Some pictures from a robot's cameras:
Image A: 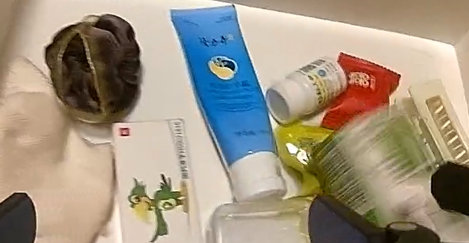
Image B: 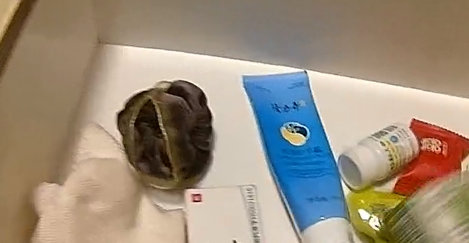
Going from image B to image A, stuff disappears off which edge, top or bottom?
top
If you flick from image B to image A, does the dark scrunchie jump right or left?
left
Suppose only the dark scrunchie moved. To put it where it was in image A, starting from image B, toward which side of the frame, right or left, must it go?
left
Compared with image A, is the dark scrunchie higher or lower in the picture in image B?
lower
